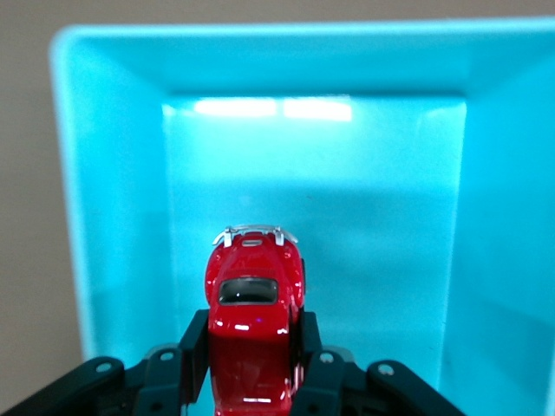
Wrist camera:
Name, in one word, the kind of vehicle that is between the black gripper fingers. Car
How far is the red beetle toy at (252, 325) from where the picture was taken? Around 13 cm
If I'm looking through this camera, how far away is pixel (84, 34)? Around 14 cm
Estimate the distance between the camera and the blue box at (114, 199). Around 19 cm
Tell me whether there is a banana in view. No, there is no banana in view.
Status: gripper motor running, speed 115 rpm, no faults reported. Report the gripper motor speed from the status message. 115 rpm
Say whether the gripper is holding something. Yes, it is.
